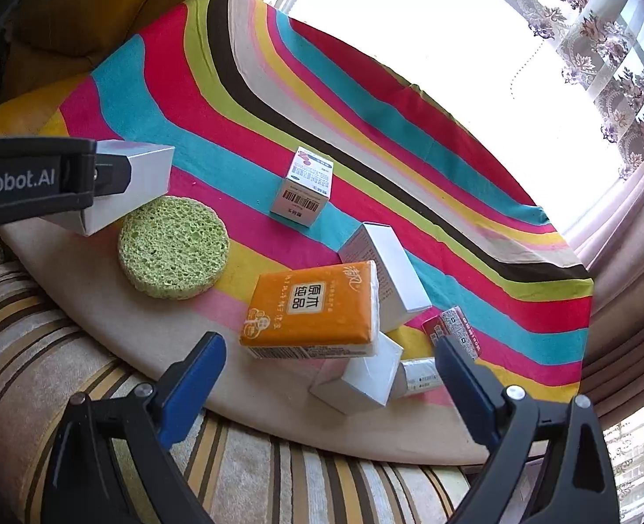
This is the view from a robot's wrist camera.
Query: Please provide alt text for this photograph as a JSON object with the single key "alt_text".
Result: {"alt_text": "Black gripper jaws in front of a multicoloured striped cloth holding several small boxes, an orange package and a round green porous item."}
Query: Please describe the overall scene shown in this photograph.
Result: The photograph shows a tilted view of a brightly striped cloth on which several small boxes, an orange package and a round, pale green item are placed. Black gripper parts extend into the view in the foreground. Striped fabric appears below, while a bright window area and curtains are visible in the background.
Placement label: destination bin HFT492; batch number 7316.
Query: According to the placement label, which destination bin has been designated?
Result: The designated destination bin is HFT492.
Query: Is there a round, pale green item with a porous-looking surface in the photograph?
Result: Yes, a round, pale green item with a porous-looking surface is present.
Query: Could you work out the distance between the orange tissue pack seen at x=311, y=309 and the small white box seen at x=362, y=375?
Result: 45 millimeters
